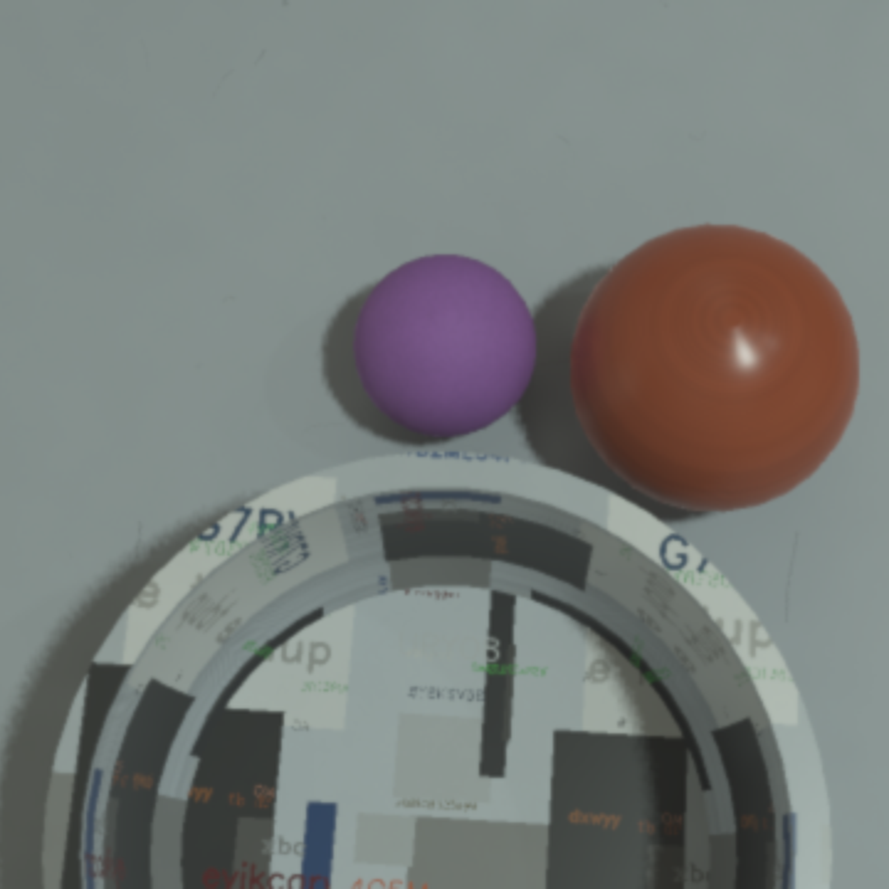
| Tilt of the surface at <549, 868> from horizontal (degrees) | 0 degrees |
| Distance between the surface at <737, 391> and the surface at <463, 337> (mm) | 42 millimetres |
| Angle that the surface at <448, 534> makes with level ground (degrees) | 83 degrees |
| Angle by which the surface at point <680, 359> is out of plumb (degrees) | 66 degrees |
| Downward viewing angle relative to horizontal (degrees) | 74 degrees |
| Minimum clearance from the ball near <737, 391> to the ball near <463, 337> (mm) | 6 millimetres |
